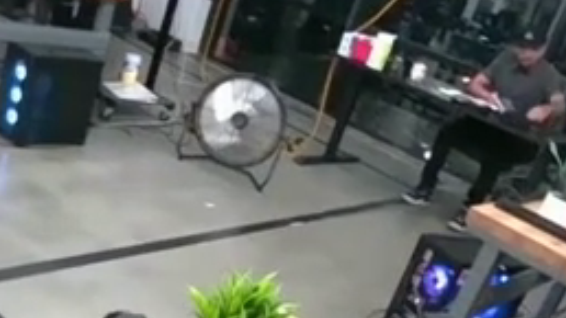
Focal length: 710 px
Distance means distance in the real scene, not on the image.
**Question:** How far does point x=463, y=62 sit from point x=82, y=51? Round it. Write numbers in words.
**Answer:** Nine feet.

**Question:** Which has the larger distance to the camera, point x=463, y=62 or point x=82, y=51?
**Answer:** Point x=463, y=62.

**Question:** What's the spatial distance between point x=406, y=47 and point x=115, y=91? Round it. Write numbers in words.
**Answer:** Seven feet.

